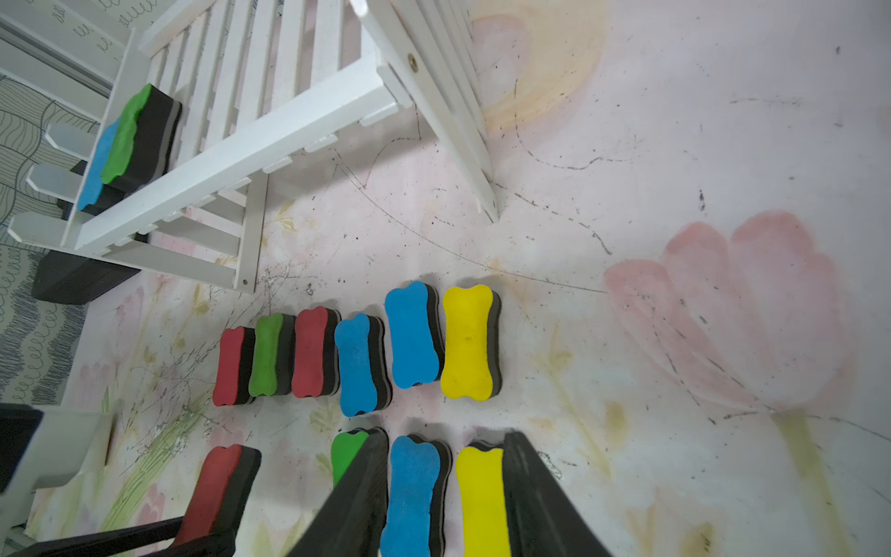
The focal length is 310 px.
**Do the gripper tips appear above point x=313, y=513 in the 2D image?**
Yes.

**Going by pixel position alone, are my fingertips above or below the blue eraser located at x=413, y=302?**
Below.

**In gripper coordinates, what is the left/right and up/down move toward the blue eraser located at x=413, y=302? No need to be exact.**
Left by 0.02 m / down by 0.04 m.

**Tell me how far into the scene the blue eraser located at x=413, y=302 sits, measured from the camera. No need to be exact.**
Approximately 0.24 m.

